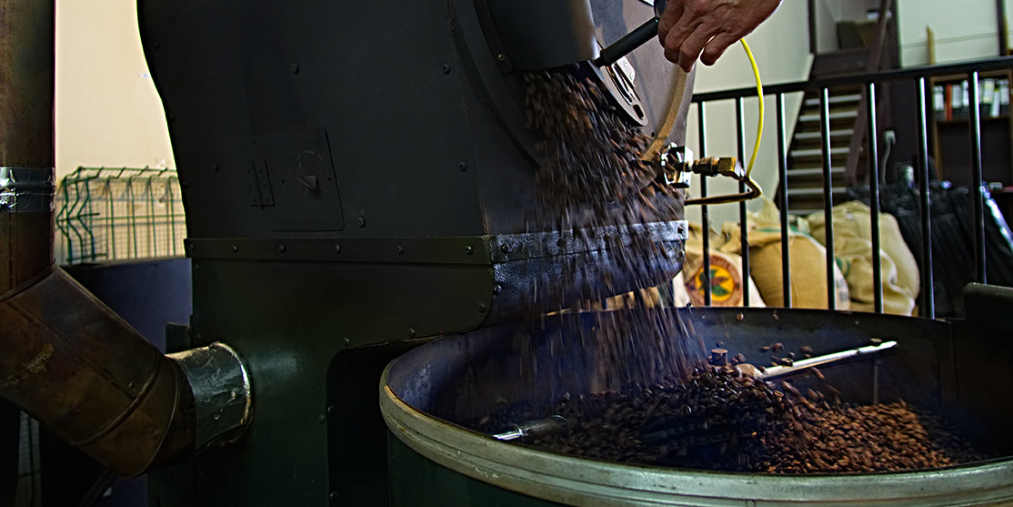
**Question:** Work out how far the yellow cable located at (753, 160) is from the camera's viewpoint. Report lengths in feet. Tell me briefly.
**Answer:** Roughly 5.1 ft from the viewpoint.

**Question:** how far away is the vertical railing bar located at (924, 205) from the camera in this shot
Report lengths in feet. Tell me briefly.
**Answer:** Estimated at 6.9 ft.

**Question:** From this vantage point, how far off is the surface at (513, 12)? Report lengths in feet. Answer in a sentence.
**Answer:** That's 4.0 ft.

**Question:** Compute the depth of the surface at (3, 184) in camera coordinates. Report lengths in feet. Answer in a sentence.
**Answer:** It's about 4.1 ft away.

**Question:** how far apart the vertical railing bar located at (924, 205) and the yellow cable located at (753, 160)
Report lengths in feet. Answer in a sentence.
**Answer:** It comes to 2.5 ft.

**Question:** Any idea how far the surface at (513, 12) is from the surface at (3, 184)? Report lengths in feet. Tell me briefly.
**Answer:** 2.4 ft or so.

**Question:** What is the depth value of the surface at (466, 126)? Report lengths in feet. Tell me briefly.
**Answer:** Roughly 4.0 ft from the viewpoint.

